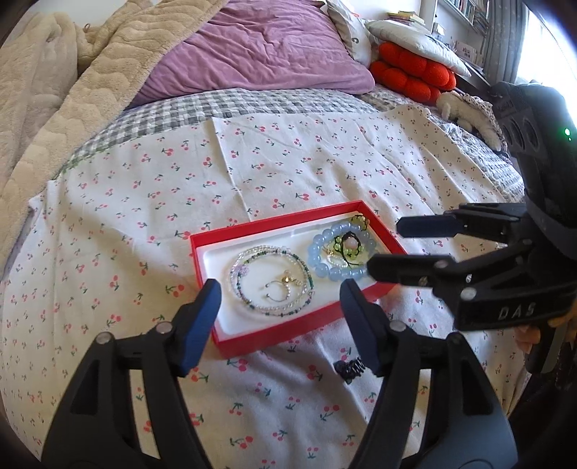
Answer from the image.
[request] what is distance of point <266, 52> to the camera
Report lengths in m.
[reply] 0.480 m
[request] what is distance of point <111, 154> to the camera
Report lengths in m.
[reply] 0.264 m
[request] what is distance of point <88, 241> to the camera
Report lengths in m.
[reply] 0.204 m
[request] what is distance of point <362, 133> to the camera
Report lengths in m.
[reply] 0.401 m
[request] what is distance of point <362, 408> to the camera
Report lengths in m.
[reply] 0.136 m
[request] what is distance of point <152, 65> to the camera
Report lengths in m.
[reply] 0.349 m
